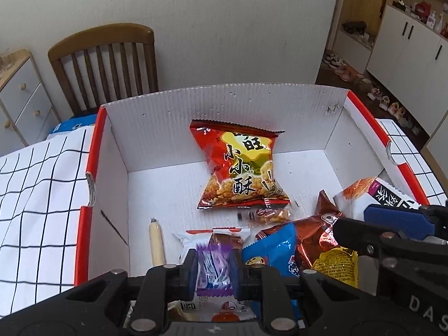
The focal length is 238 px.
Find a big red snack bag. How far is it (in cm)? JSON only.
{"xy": [242, 170], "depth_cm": 22.4}
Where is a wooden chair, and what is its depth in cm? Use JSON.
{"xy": [105, 59], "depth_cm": 73.9}
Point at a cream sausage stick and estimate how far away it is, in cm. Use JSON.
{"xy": [156, 240], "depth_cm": 23.2}
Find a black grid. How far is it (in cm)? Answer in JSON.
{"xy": [19, 215], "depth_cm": 24.2}
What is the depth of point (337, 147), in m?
0.276
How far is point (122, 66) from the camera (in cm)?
75.8
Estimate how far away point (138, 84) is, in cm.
80.7
